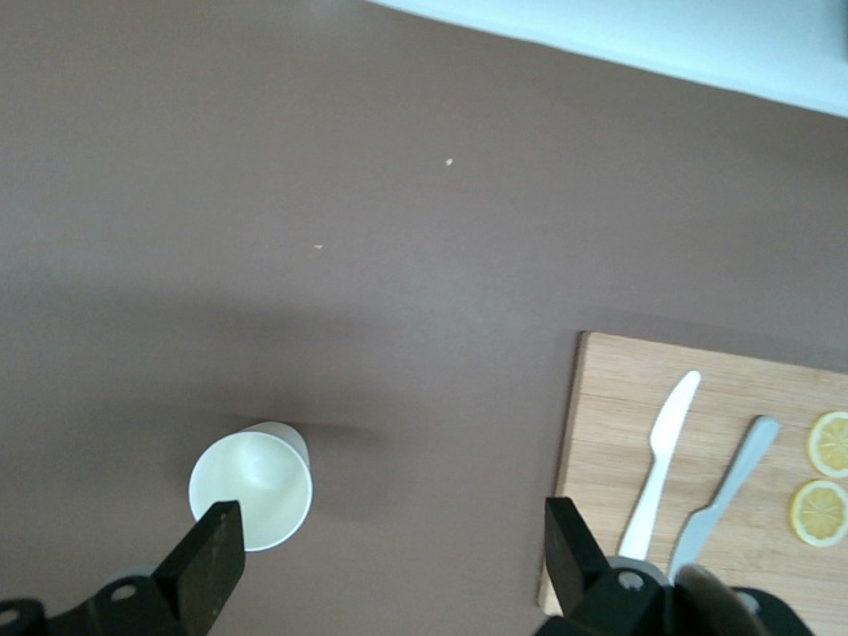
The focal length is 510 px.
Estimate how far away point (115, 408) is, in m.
0.390
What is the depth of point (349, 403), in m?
0.412
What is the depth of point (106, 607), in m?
0.099
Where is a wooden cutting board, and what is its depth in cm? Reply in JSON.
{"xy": [626, 376], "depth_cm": 42.6}
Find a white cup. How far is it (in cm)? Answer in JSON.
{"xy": [257, 467], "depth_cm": 40.0}
